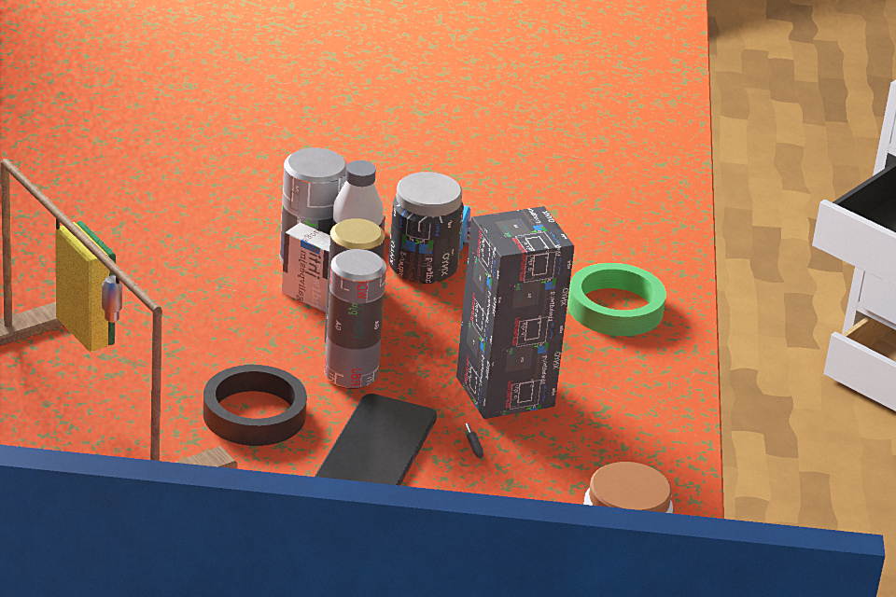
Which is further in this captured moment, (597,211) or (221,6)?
(221,6)

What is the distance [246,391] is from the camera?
253.7cm

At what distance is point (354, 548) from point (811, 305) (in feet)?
9.51

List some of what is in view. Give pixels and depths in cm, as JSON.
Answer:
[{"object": "phone", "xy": [379, 441], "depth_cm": 247.3}]

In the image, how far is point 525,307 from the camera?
97.20 inches

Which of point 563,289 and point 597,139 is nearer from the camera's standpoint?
point 563,289

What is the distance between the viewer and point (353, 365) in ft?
8.31

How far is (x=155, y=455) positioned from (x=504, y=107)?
0.82 metres

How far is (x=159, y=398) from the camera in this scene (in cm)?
234.0

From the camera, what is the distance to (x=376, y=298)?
249.9cm

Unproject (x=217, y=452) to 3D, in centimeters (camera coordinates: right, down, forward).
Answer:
(-21.5, 14.4, 243.4)

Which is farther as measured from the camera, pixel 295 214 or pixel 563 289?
pixel 295 214

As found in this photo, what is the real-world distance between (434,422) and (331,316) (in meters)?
0.14

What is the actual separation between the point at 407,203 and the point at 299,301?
14.9 cm

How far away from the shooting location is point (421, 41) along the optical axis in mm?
3154

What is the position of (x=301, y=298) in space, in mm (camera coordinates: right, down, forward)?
(-150, 0, 2670)

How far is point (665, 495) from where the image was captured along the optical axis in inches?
88.77

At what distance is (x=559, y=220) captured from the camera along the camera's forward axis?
284.0 cm
